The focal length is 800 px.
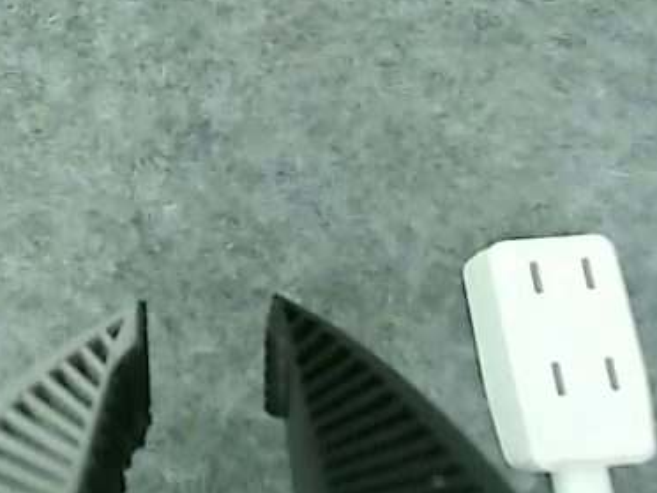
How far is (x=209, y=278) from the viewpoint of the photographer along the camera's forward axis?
0.631 ft

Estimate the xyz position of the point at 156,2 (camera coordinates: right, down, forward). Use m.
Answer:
(-0.049, -0.070, 0.220)

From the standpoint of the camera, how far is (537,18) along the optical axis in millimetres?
239

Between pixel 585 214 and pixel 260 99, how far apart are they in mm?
90

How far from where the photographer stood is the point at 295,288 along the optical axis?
0.195m

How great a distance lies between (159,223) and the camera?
195 mm

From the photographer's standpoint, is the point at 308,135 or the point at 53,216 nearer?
the point at 53,216

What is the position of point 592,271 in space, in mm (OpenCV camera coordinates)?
(57, 5, 186)

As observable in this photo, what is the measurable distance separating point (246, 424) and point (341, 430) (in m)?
0.082

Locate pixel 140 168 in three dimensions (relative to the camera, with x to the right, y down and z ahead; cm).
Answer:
(-4.8, -2.0, 20.0)

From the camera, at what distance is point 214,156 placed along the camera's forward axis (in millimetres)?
204

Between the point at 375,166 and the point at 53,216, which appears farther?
the point at 375,166

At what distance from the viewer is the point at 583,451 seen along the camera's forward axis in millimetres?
176

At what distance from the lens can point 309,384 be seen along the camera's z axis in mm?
114

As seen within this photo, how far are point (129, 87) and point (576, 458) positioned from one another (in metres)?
0.138

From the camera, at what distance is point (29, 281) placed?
0.184 metres

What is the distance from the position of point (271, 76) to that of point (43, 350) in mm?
94

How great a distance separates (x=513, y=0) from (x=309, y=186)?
89 millimetres

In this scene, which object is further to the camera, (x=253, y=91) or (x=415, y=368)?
(x=253, y=91)

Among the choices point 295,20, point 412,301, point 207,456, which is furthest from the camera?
point 295,20

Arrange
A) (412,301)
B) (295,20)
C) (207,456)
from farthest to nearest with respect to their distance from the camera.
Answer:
(295,20) → (412,301) → (207,456)

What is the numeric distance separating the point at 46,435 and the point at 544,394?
114mm

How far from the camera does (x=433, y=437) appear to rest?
101mm
